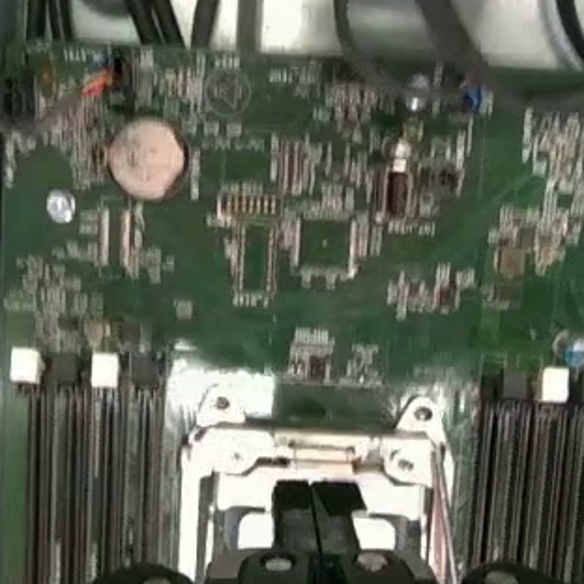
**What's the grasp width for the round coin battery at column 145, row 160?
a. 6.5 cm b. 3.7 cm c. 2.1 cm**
c

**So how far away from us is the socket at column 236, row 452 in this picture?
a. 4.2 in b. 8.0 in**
b

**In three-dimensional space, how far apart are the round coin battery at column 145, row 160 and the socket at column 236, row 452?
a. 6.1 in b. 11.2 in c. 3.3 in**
c

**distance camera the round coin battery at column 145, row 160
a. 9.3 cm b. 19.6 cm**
b

